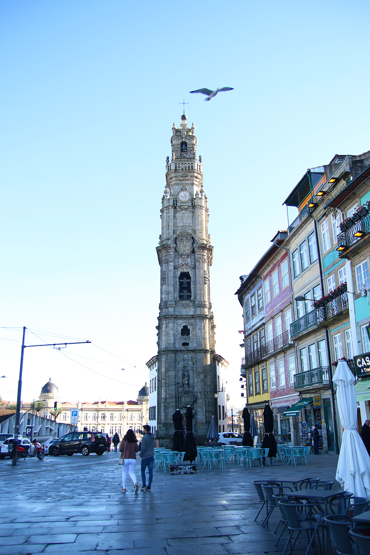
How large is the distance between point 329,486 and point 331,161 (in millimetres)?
21419

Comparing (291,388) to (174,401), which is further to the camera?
(174,401)

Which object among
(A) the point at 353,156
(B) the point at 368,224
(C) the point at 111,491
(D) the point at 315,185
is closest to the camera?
(C) the point at 111,491

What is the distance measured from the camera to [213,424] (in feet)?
96.0

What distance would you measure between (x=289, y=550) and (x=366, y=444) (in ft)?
19.5

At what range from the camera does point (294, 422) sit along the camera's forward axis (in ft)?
97.1

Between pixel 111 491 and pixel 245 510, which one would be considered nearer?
pixel 245 510

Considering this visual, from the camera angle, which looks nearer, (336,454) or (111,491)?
(111,491)

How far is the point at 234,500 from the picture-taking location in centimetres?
1035

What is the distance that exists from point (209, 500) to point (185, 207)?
46.5 m

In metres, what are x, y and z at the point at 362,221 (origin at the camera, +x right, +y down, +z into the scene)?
(7.66, -2.42, 19.98)

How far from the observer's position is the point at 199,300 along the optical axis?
50.9 metres

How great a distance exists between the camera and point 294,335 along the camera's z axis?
94.3ft

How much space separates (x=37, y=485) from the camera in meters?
14.1

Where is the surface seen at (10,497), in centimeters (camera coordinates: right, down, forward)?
(-436, 548, 1152)

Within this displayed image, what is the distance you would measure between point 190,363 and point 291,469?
32358 millimetres

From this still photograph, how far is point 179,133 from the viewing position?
60562 millimetres

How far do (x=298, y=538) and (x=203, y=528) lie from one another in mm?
1532

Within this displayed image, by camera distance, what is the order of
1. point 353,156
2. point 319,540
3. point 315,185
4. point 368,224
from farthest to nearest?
point 315,185 → point 353,156 → point 368,224 → point 319,540

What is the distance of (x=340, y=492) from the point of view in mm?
7090

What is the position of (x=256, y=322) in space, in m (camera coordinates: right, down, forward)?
(6.10, 3.86, 39.34)

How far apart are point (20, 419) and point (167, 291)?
24.3 metres

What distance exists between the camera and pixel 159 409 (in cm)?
4809
